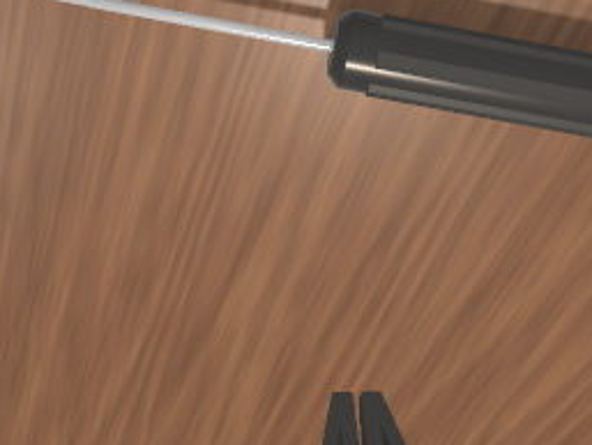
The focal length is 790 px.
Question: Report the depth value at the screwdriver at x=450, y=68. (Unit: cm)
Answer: From the lens, the screwdriver at x=450, y=68 is about 18.7cm away.

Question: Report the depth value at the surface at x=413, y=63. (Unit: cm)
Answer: From the lens, the surface at x=413, y=63 is about 18.6cm away.

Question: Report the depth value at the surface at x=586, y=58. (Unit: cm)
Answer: From the lens, the surface at x=586, y=58 is about 19.2cm away.

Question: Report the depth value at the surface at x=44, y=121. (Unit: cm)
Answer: From the lens, the surface at x=44, y=121 is about 22.3cm away.

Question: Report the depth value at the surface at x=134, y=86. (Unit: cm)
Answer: From the lens, the surface at x=134, y=86 is about 21.5cm away.

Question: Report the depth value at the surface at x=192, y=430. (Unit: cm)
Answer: From the lens, the surface at x=192, y=430 is about 30.6cm away.

